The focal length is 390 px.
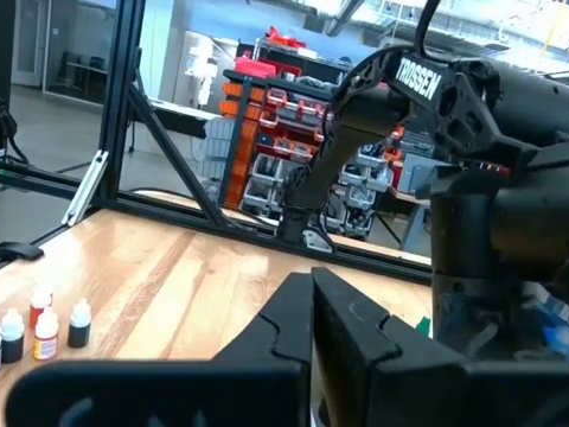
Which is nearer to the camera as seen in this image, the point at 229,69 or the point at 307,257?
the point at 307,257

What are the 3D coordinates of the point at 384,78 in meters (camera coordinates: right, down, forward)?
(0.101, -0.136, 0.392)

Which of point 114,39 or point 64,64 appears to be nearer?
point 114,39

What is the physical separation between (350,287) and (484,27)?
17.503 feet

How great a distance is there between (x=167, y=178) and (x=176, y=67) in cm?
185.7

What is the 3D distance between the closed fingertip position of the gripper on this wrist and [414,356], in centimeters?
5.2

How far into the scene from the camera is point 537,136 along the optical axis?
21.9 cm

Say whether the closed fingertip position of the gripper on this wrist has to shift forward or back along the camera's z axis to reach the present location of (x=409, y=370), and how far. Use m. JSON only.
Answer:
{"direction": "back", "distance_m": 0.062}

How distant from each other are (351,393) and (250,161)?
248.1 centimetres

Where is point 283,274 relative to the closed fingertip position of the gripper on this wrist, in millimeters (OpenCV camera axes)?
(-9, 82, 527)

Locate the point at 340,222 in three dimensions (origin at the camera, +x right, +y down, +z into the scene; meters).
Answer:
(0.336, 0.055, 2.324)

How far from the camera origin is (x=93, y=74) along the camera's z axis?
4513 mm

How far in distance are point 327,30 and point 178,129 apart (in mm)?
2357

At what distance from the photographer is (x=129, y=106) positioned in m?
0.676

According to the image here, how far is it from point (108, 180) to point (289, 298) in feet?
2.281

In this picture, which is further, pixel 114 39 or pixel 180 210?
pixel 180 210

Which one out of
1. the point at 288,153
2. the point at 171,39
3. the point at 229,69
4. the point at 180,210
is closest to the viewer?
the point at 180,210

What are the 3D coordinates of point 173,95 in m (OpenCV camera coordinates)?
(-1.311, -1.388, 4.474)

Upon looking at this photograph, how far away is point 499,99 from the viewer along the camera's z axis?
215 millimetres

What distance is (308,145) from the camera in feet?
7.757

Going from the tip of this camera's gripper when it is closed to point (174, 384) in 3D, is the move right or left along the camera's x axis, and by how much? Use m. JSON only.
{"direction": "left", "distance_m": 0.017}

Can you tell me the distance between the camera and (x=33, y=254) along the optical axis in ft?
1.593

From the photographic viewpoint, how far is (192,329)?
435 mm

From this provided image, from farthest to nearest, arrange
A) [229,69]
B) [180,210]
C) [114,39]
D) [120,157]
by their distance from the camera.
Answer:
[229,69]
[180,210]
[120,157]
[114,39]

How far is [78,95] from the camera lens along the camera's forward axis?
4543 millimetres

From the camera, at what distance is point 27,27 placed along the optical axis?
4249 mm

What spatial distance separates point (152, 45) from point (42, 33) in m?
1.282
